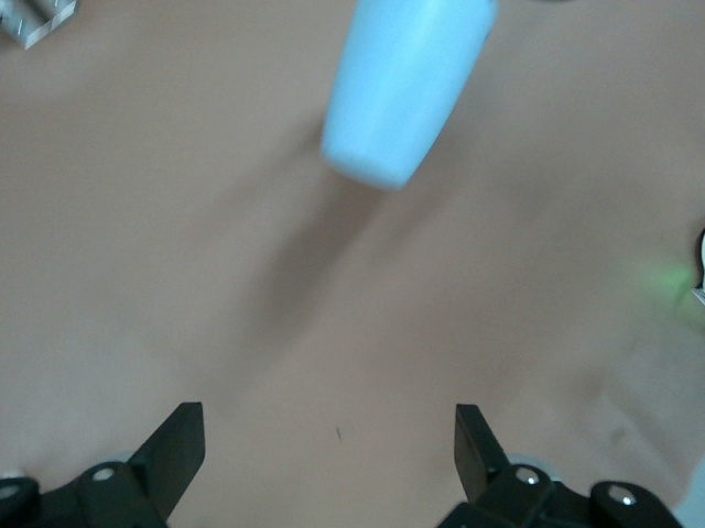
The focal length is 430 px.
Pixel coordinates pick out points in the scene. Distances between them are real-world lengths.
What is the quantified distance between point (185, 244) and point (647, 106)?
77.6 centimetres

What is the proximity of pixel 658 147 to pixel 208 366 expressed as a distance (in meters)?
0.80

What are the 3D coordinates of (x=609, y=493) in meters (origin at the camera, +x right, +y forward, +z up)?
(0.058, 0.097, -0.052)

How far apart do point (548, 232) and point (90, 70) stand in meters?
0.69

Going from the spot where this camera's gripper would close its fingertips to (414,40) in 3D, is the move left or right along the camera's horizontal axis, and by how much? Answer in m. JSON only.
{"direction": "right", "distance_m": 0.048}

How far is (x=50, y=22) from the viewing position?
0.54m

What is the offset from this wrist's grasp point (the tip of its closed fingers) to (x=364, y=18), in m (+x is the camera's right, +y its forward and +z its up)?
(0.016, 0.116, 0.228)

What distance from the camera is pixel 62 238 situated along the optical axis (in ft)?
1.77

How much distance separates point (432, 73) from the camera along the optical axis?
0.28m

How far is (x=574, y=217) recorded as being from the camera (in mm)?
681

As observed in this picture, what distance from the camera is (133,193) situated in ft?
1.83

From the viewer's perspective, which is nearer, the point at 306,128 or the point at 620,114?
the point at 306,128

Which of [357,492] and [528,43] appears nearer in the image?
[357,492]

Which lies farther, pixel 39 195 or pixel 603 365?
pixel 603 365

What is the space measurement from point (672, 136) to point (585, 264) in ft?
0.93

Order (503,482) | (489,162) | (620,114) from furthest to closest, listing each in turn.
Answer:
(620,114) → (489,162) → (503,482)

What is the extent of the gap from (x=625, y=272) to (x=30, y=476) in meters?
0.90

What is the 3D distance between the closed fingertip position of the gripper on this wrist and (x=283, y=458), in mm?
468

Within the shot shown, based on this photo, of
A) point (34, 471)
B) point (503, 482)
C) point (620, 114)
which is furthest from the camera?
point (620, 114)

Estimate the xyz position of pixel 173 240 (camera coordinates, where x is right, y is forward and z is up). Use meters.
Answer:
(-0.242, 0.565, 0.038)

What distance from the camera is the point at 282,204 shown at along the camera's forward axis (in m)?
0.59

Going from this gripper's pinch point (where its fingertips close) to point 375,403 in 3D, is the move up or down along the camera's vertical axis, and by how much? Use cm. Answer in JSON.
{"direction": "down", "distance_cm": 12.9}

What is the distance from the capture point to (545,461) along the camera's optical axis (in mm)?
654

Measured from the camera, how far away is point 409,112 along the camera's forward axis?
282 mm

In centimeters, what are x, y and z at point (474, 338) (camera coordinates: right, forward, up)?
(17.7, 64.0, -10.4)

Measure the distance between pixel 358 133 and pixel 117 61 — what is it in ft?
1.51

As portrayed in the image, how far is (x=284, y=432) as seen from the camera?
58.2 cm
